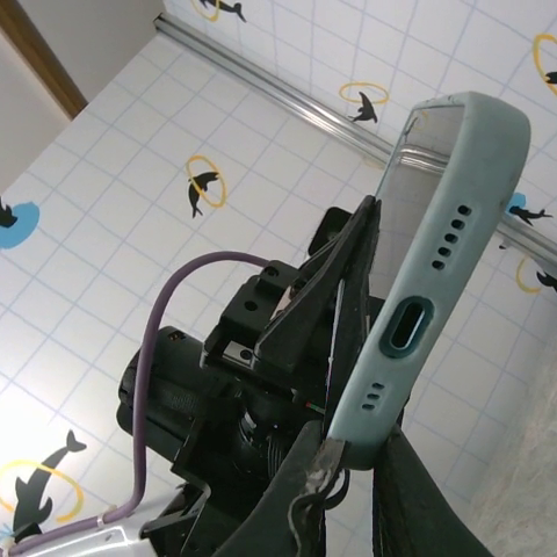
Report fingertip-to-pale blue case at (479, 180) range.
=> 6.0 centimetres
